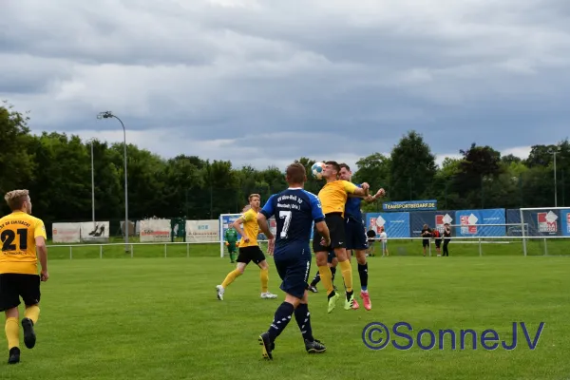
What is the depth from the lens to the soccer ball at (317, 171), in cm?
1196.9
